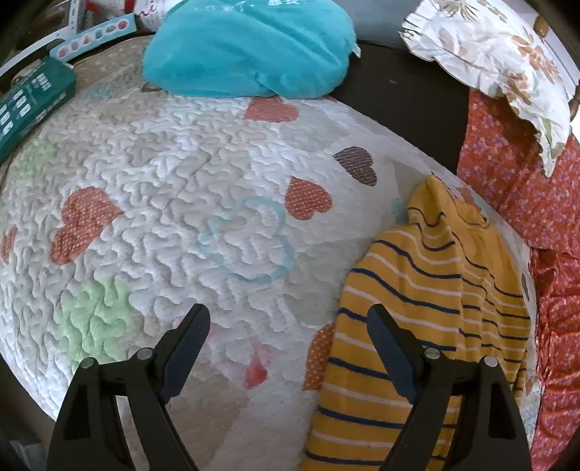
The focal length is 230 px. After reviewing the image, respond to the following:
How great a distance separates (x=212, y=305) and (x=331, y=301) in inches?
4.16

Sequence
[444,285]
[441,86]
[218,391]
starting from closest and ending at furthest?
[218,391]
[444,285]
[441,86]

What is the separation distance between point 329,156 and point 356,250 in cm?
15.0

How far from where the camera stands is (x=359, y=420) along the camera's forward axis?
0.133 metres

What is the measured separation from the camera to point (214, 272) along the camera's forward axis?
0.608 feet

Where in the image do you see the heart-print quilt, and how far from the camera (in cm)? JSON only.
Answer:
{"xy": [187, 203], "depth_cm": 21.3}

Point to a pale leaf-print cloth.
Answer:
(500, 59)

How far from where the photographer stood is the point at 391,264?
0.695 feet

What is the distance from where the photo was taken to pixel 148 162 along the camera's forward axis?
0.221 meters

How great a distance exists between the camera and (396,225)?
0.279 meters

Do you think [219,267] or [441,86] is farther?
[441,86]

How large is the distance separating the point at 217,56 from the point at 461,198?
525 millimetres

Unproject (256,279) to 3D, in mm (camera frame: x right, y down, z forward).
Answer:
(-29, 38, 193)

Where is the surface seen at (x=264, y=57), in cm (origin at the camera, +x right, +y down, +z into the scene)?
(-3.8, -27.1, 26.5)

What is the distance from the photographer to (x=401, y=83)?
36.5 centimetres

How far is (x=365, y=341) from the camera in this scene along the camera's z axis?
171mm

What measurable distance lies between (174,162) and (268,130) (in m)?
0.144

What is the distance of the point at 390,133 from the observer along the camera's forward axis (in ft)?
1.386

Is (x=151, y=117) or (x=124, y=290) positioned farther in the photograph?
(x=151, y=117)
